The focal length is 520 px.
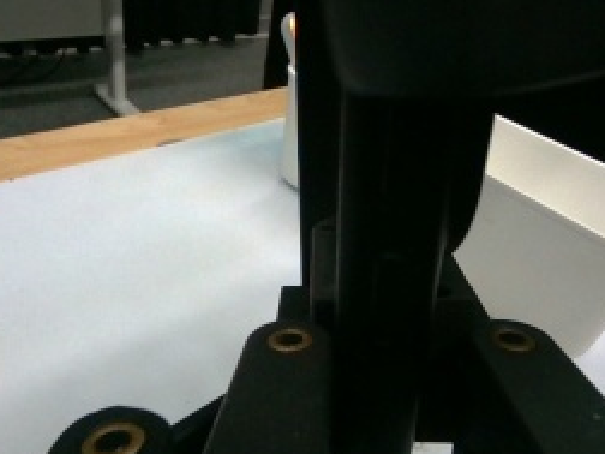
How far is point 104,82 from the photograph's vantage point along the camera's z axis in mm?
2022

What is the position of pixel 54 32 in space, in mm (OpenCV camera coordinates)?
(-759, -595, 1634)

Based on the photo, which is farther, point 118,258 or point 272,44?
point 272,44

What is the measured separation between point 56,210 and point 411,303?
34.8 centimetres

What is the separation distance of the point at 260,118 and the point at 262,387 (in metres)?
0.53

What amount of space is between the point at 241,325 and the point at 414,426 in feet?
0.77

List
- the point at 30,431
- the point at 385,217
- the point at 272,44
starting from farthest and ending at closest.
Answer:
1. the point at 272,44
2. the point at 30,431
3. the point at 385,217

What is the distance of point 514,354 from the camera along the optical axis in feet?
0.23

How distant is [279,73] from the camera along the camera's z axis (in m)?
1.59

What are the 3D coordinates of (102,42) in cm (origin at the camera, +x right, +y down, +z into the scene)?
(-79.0, -73.0, 210.5)

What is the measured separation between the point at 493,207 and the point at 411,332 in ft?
0.85

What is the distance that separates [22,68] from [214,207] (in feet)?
6.43

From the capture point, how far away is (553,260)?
0.29 metres

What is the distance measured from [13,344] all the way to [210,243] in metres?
0.13

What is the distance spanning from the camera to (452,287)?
0.09 metres

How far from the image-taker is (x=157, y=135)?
509mm

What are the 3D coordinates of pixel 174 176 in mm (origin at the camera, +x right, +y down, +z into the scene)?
(-102, -40, 422)

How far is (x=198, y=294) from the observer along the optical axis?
0.32 m

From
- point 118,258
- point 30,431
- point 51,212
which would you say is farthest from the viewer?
point 51,212

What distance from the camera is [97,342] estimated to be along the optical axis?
0.28 meters

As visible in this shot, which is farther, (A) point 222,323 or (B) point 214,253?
(B) point 214,253

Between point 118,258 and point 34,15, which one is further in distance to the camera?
point 34,15

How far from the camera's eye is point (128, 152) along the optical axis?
440 mm
